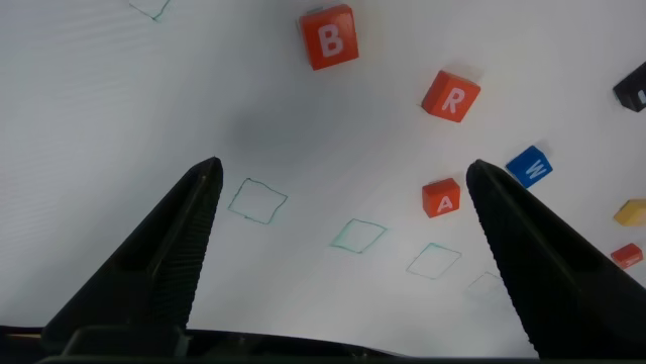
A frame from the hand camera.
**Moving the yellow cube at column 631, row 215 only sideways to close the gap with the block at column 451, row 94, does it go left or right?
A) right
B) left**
B

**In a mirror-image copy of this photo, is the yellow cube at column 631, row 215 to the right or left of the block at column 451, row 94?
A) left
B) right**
A

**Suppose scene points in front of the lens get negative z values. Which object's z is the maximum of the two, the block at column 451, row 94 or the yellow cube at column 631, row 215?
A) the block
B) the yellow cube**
A

